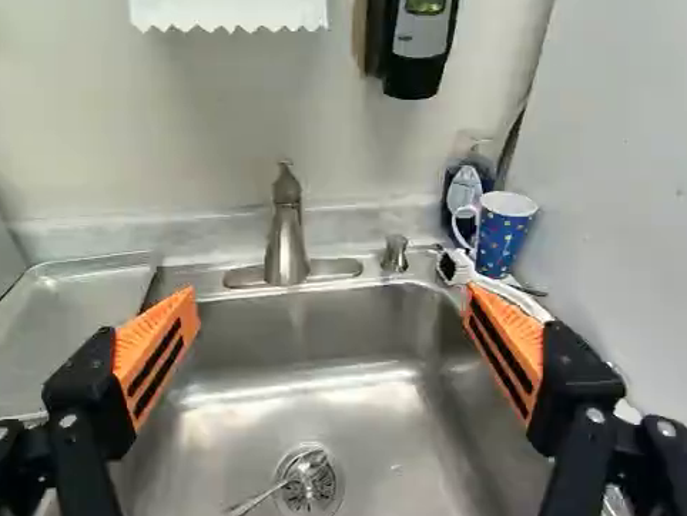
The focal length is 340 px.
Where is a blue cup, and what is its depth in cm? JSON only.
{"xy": [506, 213], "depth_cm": 55.4}
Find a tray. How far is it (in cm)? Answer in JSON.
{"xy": [60, 301], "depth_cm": 58.1}
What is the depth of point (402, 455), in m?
0.562
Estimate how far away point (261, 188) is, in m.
0.666
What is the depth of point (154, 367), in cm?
14.0
